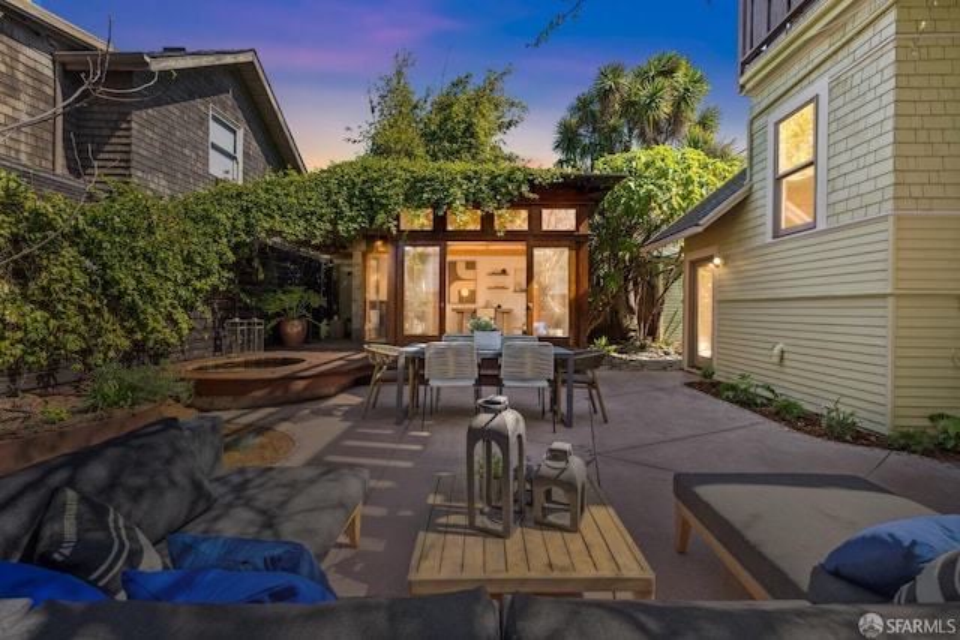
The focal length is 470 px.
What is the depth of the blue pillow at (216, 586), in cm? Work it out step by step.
Opposite edges: (123, 588), (331, 590)
True size: about 36.5 cm
Apparent size = sqrt((331 - 123)^2 + (590 - 588)^2) = 208 px
Distance = focal length * true size / apparent size = 470 * 36.5 / 208 = 82.5 cm
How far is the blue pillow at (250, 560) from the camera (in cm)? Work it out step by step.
Opposite edges: (166, 544), (327, 576)
True size: about 36.4 cm
Apparent size = sqrt((327 - 166)^2 + (576 - 544)^2) = 164 px
Distance = focal length * true size / apparent size = 470 * 36.4 / 164 = 104.3 cm
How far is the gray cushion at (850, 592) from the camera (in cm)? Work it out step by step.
Opposite edges: (813, 566), (886, 602)
True size: about 20.8 cm
Apparent size = sqrt((886 - 813)^2 + (602 - 566)^2) = 81 px
Distance = focal length * true size / apparent size = 470 * 20.8 / 81 = 120.7 cm
